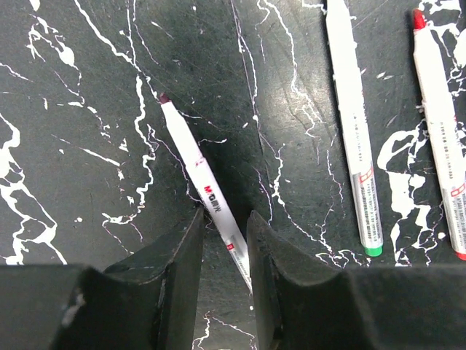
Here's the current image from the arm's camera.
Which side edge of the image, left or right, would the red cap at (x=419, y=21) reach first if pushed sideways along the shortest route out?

right

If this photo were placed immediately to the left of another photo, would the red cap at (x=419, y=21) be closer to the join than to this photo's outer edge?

yes

